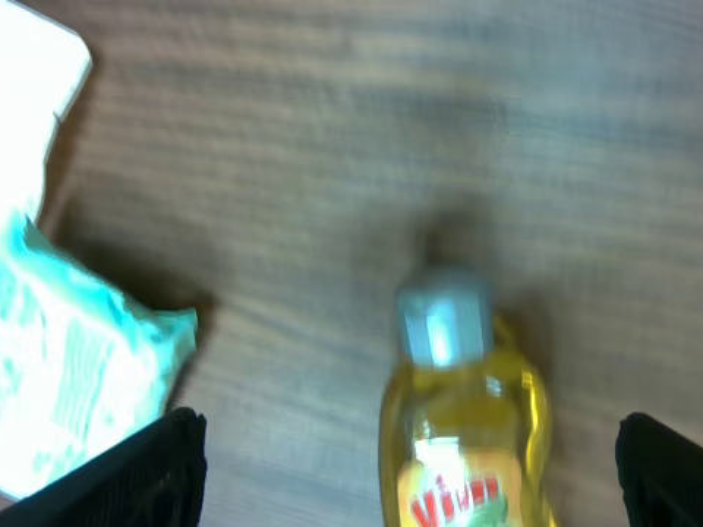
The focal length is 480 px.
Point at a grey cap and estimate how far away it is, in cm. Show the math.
Position in the image: (445, 321)
Endpoints: (400, 321), (490, 313)
Apparent size = sqrt((490 - 400)^2 + (321 - 313)^2) = 90 px
True size: about 2.9 cm
Distance = focal length * true size / apparent size = 480 * 2.9 / 90 = 15.5 cm
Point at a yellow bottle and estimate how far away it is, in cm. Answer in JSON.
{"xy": [465, 426], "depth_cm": 14.4}
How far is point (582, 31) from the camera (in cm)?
15.7
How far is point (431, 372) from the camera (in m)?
0.149
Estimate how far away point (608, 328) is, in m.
0.178
